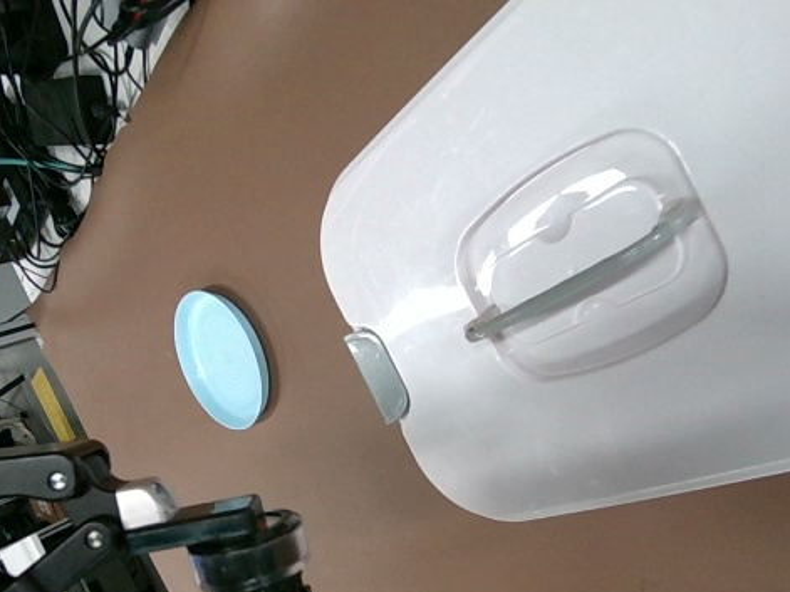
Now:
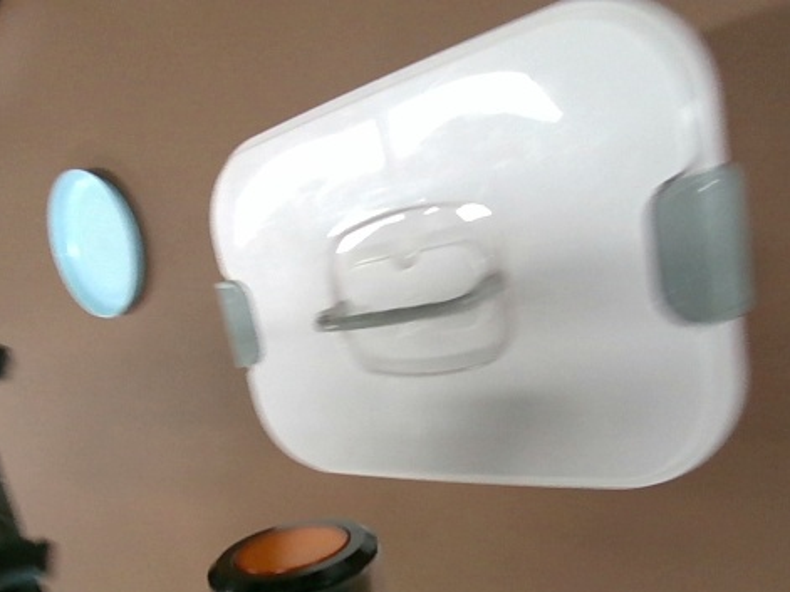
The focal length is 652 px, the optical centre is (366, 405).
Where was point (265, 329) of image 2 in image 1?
[406, 371]
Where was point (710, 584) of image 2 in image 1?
out of view
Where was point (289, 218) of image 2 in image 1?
[406, 235]
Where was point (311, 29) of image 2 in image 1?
[383, 66]
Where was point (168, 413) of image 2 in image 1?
[323, 513]
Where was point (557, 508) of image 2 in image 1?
out of view
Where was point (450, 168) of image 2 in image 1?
[587, 95]
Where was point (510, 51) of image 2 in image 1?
out of view
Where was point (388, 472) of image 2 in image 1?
[595, 502]
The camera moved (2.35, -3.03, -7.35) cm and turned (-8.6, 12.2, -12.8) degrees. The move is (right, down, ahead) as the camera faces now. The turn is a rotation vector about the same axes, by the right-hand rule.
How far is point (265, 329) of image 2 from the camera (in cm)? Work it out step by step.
Same point in image 1: (406, 371)
Lens distortion: small
Corrected for the turn = (406, 371) rotated by (8.6, -12.2, 12.8) degrees = (285, 265)
Parallax in y = 265 − 329 = -64 px
Pixels from centre = 265 − 405 = -140 px
Depth = (focal length × move down − pixels from centre × move ahead) ÷ parallax = (652 × (-3.03) − (-140) × (-7.35)) ÷ (-64) = (-1975.56 − 1029) ÷ (-64) = -3004.56 ÷ (-64) = 46.9 cm
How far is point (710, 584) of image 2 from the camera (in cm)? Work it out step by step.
Same point in image 1: out of view, so can't triangulate
Depth ≈ 48.2 cm
